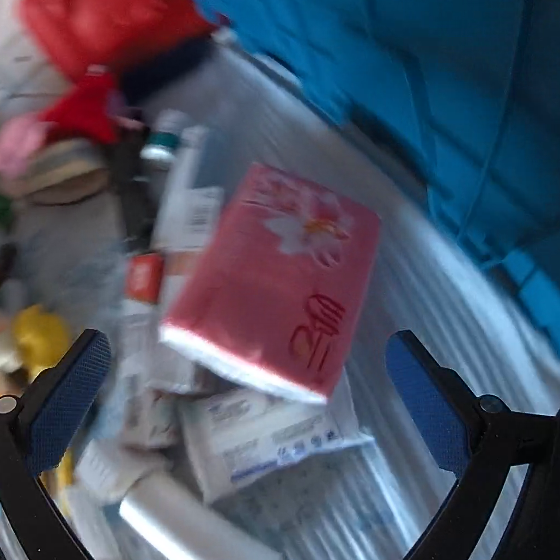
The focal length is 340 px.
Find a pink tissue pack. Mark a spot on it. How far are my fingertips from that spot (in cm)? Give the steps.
Where the fingertips would meet: at (251, 326), depth ~ 12.9 cm
Pink tissue pack: at (268, 309), depth ~ 15.8 cm
Forward = object depth - fingertip depth = 15.8 - 12.9 = 2.9 cm
Right of the fingertips ~ 0.8 cm
Down from the fingertips ~ -0.1 cm
Distance = sqrt(forward**2 + right**2 + down**2) = sqrt(2.9**2 + 0.8**2 + (-0.1)**2) = 3.0 cm
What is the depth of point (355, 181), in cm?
25.6
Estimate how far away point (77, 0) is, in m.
0.298
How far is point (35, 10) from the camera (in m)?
0.283
